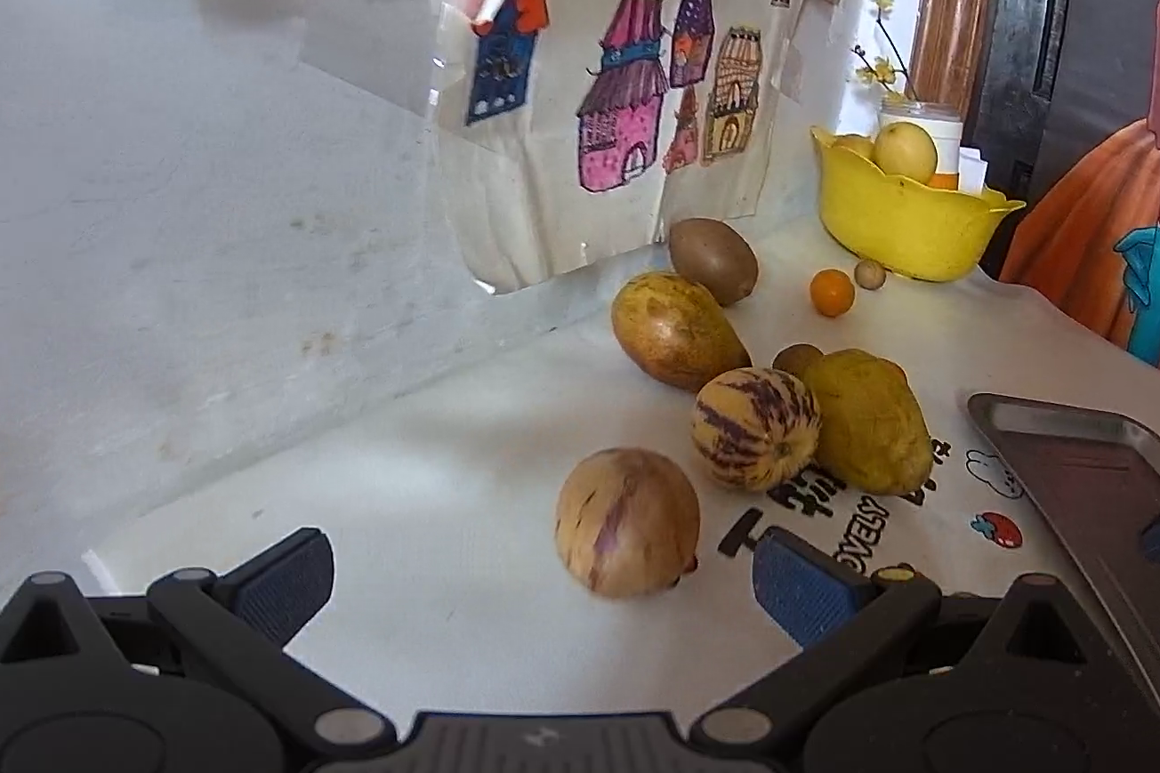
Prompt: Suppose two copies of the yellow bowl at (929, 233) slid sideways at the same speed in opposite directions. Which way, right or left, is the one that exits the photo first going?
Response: right

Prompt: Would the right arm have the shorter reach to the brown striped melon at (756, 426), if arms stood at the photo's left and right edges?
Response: yes

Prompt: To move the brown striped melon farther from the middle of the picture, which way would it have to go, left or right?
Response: right

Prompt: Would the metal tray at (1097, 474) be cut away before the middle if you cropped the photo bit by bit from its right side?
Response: yes

